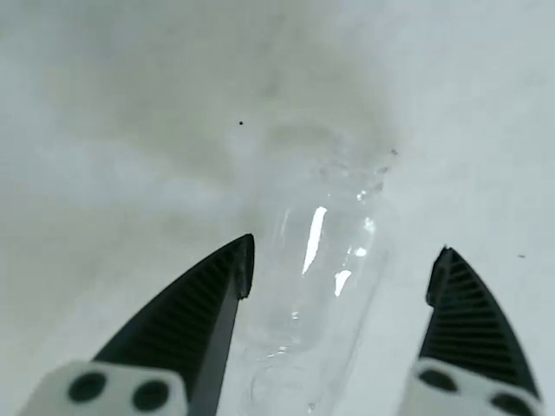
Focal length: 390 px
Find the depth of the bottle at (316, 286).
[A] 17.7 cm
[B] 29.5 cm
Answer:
A
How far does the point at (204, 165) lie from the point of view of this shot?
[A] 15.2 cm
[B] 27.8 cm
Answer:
A
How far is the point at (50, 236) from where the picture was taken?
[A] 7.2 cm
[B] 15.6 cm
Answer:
B
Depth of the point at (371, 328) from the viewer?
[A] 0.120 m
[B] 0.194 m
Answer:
B
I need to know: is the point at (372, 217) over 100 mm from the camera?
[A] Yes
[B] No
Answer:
A
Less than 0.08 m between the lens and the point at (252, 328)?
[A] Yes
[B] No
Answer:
B
